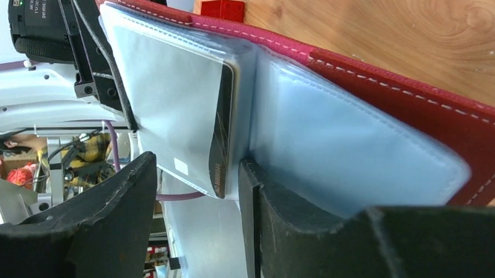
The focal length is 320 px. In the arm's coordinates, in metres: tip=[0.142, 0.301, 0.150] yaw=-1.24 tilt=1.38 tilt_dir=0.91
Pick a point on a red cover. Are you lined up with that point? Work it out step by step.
Red cover: pixel (482, 131)
Going straight down, the gripper lands at: (197, 159)
Offset right in the picture: about 0.091 m
Offset up in the picture: about 0.009 m
Picture right, in the arm's axes = (cos(yaw), sin(yaw)) = (cos(-1.24), sin(-1.24)) = (0.325, -0.946)
Picture up, in the arm's axes = (-sin(yaw), cos(yaw)) = (0.946, 0.325)
Move = offset right * picture right + offset up * picture up = 0.091 * (0.325, -0.946) + 0.009 * (0.946, 0.325) = (0.038, -0.083) m
New position = tip + move = (0.142, 0.301) + (0.038, -0.083) = (0.180, 0.218) m
Length of the move = sqrt(0.038^2 + (-0.083)^2) = 0.091 m
Lined up (within 0.02 m)? 0.091 >= 0.02, so no
